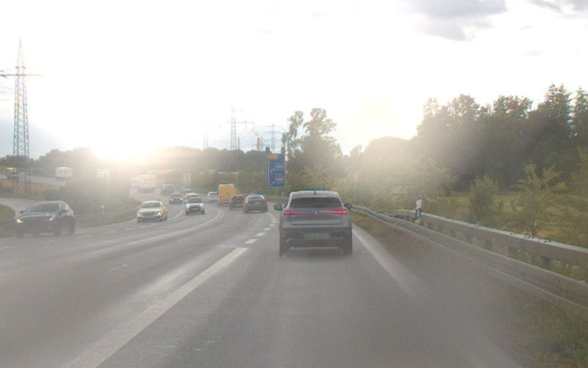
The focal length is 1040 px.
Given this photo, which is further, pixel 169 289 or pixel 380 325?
pixel 169 289

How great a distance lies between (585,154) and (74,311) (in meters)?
32.0

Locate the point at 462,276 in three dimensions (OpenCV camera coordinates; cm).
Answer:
(247, 130, 1516)

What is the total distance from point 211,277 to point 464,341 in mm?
8695

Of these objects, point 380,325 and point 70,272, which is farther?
point 70,272

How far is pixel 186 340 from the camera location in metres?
10.7

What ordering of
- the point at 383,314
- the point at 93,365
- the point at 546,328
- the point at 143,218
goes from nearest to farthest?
the point at 93,365
the point at 546,328
the point at 383,314
the point at 143,218

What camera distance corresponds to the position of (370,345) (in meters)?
10.3

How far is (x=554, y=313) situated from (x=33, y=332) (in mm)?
5519

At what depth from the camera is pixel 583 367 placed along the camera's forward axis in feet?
29.0

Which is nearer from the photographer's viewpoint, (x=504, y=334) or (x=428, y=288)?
(x=504, y=334)

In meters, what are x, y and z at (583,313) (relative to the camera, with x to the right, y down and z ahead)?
(2.52, 1.08, 8.97)

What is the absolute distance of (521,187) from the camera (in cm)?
5235

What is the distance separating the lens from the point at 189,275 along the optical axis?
19110 mm

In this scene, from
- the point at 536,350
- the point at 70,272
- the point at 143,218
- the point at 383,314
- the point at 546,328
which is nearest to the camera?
the point at 536,350

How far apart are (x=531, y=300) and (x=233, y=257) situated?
12347 mm

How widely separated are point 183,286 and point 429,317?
544 centimetres

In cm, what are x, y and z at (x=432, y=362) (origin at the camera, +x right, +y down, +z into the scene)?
(122, 150, 910)

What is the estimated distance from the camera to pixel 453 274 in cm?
1829

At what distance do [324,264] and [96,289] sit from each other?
5.81 meters

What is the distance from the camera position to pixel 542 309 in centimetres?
1226

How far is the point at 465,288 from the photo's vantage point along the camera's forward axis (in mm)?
15849

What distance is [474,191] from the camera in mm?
62704
